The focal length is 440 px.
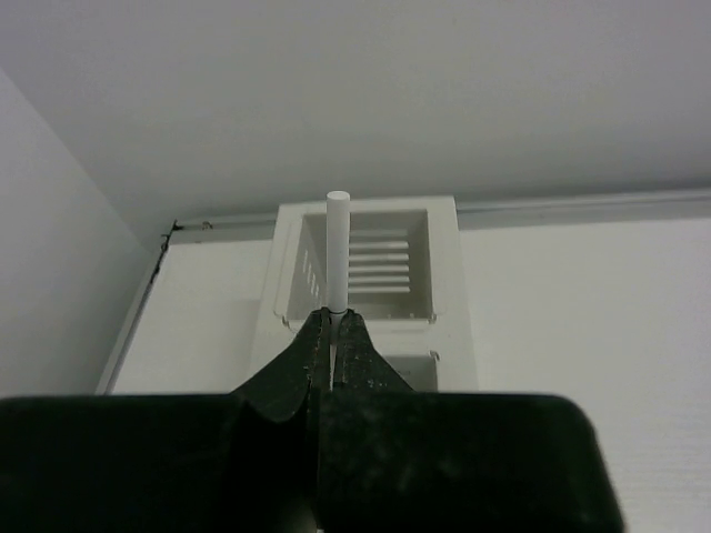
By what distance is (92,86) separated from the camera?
0.394 m

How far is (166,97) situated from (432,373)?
357 mm

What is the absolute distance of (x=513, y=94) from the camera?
0.378 m

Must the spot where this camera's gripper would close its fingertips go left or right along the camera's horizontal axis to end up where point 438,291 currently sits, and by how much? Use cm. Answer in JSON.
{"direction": "right", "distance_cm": 4.6}

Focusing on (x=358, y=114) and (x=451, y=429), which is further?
(x=358, y=114)

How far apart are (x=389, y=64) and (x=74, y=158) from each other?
13.65 inches

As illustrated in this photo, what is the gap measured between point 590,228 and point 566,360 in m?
0.136

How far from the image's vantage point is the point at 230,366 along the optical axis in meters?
0.353

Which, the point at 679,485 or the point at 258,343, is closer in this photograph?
the point at 258,343

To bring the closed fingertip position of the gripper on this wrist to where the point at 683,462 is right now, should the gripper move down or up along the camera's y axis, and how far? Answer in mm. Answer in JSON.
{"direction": "down", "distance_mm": 104}

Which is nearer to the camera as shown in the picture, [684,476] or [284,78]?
[684,476]

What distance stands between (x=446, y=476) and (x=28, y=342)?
0.484 meters

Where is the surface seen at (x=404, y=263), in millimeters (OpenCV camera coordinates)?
(30, -2, 293)

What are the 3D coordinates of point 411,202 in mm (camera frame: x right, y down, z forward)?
(31, -38, 258)

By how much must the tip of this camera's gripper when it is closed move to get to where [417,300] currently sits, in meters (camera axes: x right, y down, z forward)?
(0.050, 0.007, 0.180)

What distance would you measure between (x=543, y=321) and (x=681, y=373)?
9.5 cm

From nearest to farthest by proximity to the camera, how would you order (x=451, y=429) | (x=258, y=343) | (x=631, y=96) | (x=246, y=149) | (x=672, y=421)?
(x=451, y=429) < (x=258, y=343) < (x=672, y=421) < (x=631, y=96) < (x=246, y=149)

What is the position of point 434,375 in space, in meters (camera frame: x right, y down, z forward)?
(0.034, 0.049, 0.194)

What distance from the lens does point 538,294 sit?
355 mm

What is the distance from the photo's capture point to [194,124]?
41.9 centimetres

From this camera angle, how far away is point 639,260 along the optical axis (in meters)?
0.361

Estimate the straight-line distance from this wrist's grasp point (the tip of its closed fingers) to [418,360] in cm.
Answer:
6.5

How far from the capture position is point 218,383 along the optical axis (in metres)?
0.345

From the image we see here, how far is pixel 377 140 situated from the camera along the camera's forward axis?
42.1 centimetres

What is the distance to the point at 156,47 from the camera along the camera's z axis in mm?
363

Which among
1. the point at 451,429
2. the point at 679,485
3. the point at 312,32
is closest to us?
the point at 451,429

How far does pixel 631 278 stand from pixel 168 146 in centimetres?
44.6
